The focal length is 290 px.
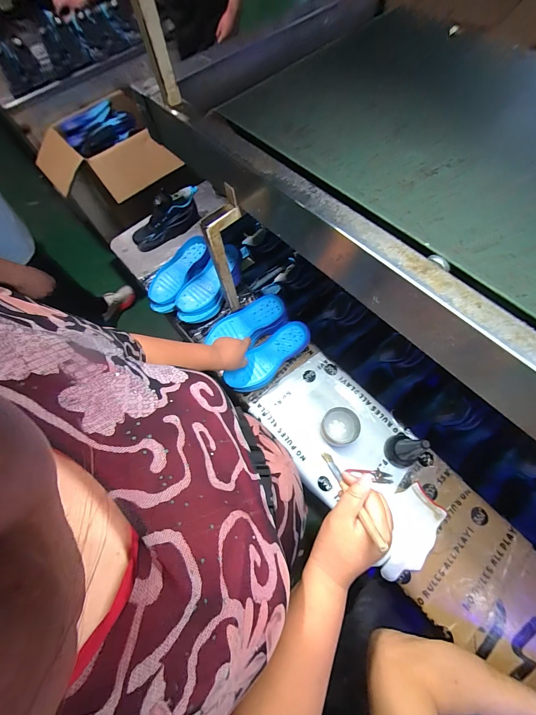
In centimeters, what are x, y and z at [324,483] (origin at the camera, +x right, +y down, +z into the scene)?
(12.5, 27.9, 63.1)

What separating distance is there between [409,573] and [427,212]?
66.1cm

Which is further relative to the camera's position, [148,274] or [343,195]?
[148,274]

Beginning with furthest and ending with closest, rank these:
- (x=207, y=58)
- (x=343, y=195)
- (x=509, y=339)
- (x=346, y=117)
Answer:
1. (x=207, y=58)
2. (x=346, y=117)
3. (x=343, y=195)
4. (x=509, y=339)

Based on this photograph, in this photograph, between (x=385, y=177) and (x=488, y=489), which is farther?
(x=488, y=489)

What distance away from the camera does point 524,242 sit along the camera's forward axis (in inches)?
13.92

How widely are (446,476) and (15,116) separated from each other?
197.8 centimetres

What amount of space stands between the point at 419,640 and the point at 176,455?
1.759ft

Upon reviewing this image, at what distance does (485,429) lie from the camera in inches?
27.03

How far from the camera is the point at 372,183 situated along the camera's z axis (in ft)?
1.335

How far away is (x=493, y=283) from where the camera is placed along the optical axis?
333mm

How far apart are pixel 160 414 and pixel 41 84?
1650 millimetres

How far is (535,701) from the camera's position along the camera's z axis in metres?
0.414

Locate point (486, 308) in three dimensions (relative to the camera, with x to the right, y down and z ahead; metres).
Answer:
(0.242, -0.054, 0.316)

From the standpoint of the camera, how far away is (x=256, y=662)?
224mm

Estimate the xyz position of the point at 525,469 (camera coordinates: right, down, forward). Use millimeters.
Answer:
(580, 252, 643)

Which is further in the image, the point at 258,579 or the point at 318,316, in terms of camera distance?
the point at 318,316

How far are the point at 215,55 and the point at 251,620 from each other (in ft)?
2.891

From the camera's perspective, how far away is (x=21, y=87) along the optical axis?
1130 mm

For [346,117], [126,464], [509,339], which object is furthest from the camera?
[346,117]

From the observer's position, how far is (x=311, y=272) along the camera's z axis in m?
0.866

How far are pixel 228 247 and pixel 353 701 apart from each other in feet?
3.546

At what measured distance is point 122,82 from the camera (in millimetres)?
1221
